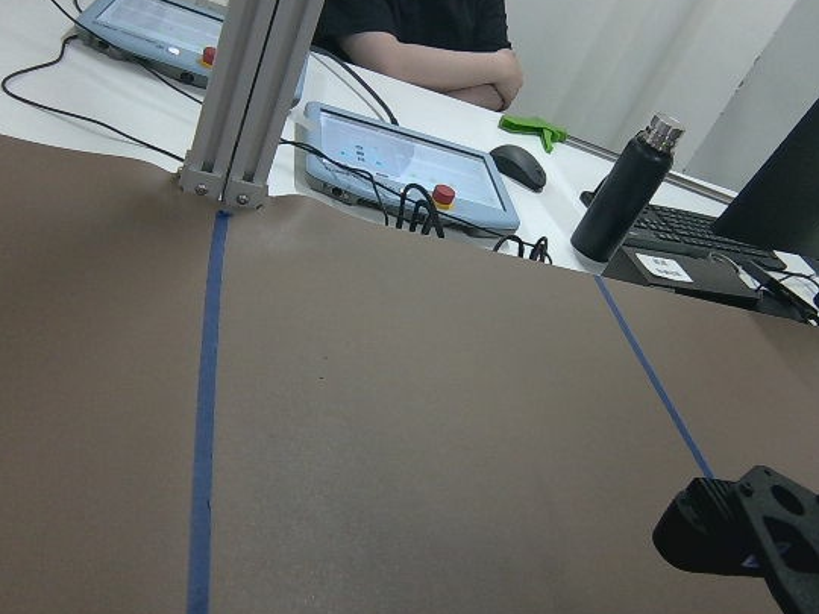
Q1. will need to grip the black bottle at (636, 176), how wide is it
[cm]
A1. 6.5

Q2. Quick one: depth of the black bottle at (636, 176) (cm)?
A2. 99.0

